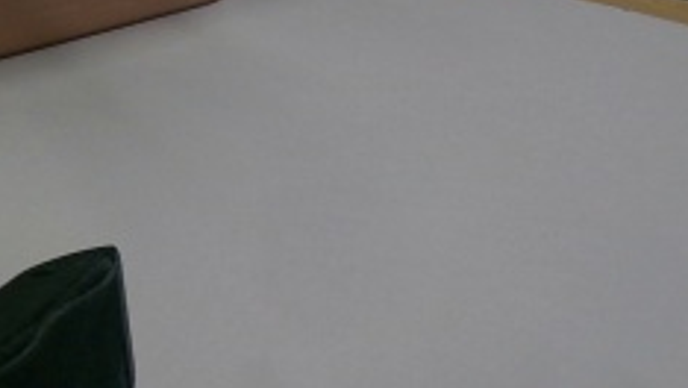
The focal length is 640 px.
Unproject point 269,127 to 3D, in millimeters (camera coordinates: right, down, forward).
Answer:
(-35, -31, 312)

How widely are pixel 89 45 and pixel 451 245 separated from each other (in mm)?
326

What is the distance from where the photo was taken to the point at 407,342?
183 millimetres

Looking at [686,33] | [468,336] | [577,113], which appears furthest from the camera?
[686,33]

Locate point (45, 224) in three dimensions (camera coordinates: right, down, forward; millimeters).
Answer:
(-119, 13, 264)

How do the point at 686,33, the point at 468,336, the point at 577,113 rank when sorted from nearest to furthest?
the point at 468,336
the point at 577,113
the point at 686,33

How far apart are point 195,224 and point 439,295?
0.339 ft

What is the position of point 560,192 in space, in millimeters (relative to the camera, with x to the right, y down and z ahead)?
(82, -1, 237)

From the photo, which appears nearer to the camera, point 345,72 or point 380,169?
point 380,169

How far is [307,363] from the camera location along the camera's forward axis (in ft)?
0.60

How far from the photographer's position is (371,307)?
0.650 feet

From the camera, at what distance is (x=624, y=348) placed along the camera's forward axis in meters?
0.17

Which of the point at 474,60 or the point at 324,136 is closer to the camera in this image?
the point at 324,136

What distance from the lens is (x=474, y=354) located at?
0.576ft

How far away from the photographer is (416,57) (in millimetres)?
366

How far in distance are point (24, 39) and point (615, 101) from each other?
370mm

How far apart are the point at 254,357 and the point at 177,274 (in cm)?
5.4

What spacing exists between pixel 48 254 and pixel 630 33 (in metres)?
0.32

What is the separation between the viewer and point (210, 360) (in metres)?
0.19

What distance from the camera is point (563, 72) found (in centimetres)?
32.6

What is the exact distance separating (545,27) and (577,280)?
231 millimetres

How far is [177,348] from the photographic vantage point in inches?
7.69
